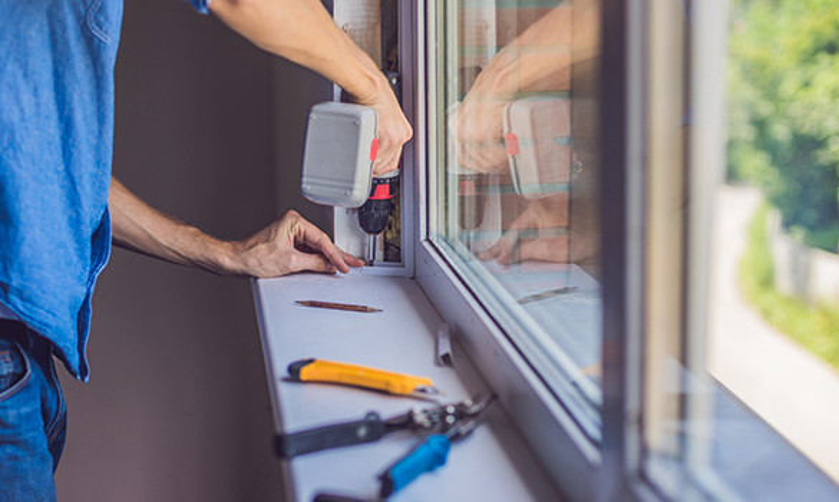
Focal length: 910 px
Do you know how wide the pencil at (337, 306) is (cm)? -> 0.6
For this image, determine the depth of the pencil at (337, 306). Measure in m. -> 1.018
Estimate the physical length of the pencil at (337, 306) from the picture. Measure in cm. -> 9.5
